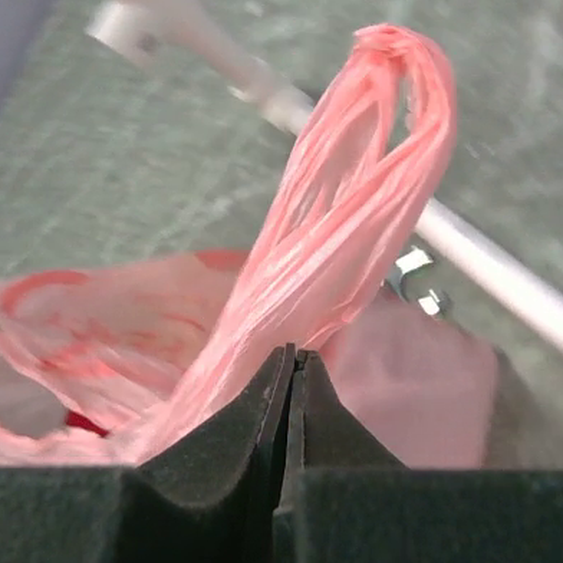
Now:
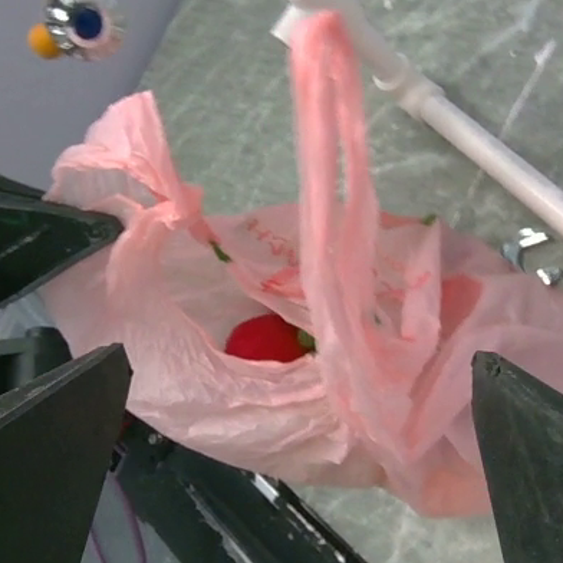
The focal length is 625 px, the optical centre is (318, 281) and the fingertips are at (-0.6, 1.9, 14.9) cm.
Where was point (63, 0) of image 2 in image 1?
out of view
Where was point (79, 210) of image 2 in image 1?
out of view
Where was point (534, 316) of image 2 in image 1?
[406, 361]
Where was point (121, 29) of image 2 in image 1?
out of view
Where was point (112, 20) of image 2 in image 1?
out of view
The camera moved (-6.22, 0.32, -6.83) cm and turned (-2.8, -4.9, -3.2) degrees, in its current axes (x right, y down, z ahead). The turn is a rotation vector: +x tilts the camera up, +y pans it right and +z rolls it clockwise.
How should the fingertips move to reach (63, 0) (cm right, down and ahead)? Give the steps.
Same point in image 1: out of view, so can't triangulate
Depth ≈ 29.9 cm
Right of the camera ≈ -12.3 cm
Down from the camera ≈ -13.6 cm
From the fingertips = (right, down, depth) − fingertips = (-12.3, -13.6, 29.9) − (-0.6, 1.9, 14.9) = (-11.7, -15.5, 15.0) cm
Would closing now pinch that exact spot? no
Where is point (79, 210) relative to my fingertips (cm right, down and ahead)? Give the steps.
Same point in image 1: out of view, so can't triangulate
Depth ≈ 33.8 cm
Right of the camera = (x − centre x) × depth ÷ focal length = (79 − 318) × 33.8 ÷ 625 = -12.9 cm
Down from the camera = (y − centre y) × depth ÷ focal length = (210 − 281) × 33.8 ÷ 625 = -3.8 cm
From the fingertips = (right, down, depth) − fingertips = (-12.9, -3.8, 33.8) − (-0.6, 1.9, 14.9) = (-12.3, -5.7, 18.9) cm
Would closing now pinch that exact spot? no
